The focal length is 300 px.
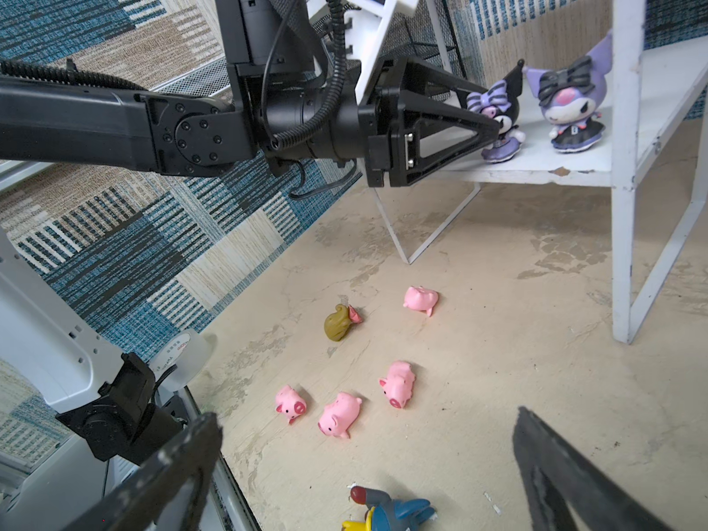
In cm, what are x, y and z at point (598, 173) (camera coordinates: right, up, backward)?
(15.9, 5.6, -18.7)

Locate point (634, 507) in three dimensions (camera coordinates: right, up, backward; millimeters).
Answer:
(57, -46, -59)

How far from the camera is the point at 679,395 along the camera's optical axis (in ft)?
0.709

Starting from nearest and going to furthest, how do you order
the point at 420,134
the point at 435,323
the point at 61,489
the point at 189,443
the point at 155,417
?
the point at 189,443
the point at 420,134
the point at 435,323
the point at 155,417
the point at 61,489

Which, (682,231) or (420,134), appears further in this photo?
(682,231)

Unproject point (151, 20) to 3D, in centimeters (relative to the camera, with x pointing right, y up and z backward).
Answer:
(-40.4, 46.0, -61.3)

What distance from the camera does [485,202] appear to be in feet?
1.656

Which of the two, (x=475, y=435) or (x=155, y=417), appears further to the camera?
(x=155, y=417)

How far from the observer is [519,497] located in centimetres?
22.3

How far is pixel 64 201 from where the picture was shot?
0.581 meters

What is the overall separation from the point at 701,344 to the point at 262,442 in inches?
17.55

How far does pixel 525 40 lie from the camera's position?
20.27 inches

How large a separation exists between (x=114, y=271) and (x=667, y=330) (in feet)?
2.822

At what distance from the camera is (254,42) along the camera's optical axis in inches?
9.29

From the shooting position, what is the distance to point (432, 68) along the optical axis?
9.81 inches

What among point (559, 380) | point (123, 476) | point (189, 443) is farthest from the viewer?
point (123, 476)

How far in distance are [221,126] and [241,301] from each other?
1.634 feet

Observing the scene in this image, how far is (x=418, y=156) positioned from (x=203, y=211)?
0.635m

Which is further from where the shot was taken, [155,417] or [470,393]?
[155,417]

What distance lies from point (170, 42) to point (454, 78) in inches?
26.46

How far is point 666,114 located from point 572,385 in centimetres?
20.6

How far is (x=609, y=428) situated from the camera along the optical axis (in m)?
0.224

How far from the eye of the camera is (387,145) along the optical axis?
0.734ft
